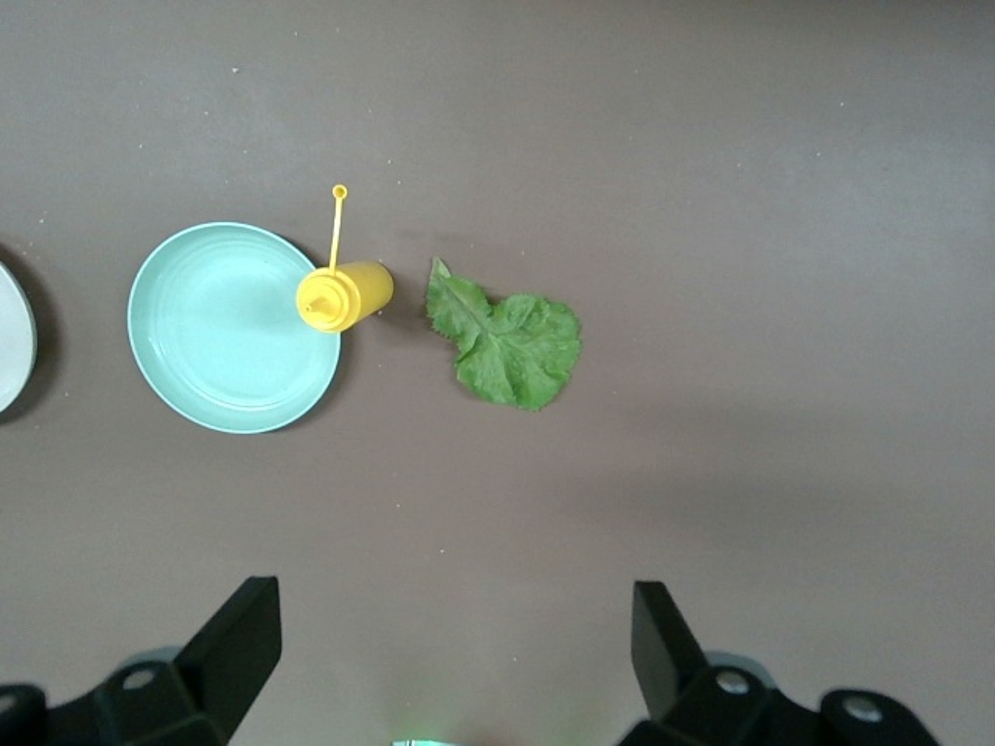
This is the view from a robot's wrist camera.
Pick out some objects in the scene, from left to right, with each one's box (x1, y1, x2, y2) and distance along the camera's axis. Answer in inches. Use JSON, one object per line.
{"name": "white plate", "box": [0, 264, 37, 412], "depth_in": 22.4}
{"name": "turquoise plate", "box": [127, 222, 340, 434], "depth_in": 22.7}
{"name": "green lettuce leaf", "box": [426, 258, 581, 410], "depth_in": 22.7}

